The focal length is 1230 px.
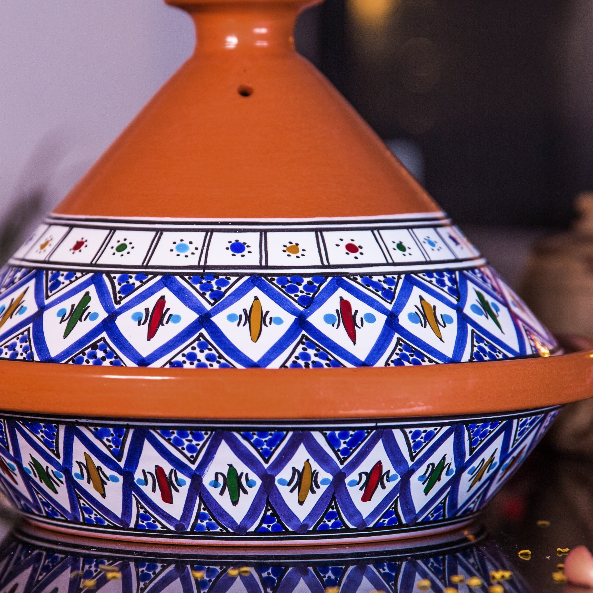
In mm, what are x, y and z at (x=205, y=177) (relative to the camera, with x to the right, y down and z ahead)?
(-41, -54, 554)

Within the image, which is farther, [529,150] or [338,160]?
[529,150]

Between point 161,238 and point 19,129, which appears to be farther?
point 19,129

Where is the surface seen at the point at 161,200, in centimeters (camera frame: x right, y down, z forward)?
(-6, -4, 55)

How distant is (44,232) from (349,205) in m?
0.15

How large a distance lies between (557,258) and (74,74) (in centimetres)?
260

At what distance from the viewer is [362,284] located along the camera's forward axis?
520 millimetres

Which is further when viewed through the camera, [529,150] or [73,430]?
[529,150]

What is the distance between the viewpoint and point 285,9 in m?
0.61

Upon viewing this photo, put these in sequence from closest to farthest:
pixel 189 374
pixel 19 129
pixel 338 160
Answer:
pixel 189 374
pixel 338 160
pixel 19 129

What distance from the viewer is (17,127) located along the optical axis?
10.1 ft

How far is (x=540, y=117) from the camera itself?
3.52 meters

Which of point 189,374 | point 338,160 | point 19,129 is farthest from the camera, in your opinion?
point 19,129

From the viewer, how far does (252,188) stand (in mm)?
548

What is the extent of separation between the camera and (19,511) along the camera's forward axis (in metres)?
0.60

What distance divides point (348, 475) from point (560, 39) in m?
3.14

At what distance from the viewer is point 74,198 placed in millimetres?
594

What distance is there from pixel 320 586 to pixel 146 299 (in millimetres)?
137

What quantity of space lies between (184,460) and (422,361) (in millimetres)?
106

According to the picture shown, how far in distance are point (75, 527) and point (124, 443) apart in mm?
80

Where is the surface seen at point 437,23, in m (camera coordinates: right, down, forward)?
(0.42, -0.80, 3.64)

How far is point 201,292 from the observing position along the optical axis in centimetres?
51

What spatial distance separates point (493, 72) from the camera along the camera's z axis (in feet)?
11.7
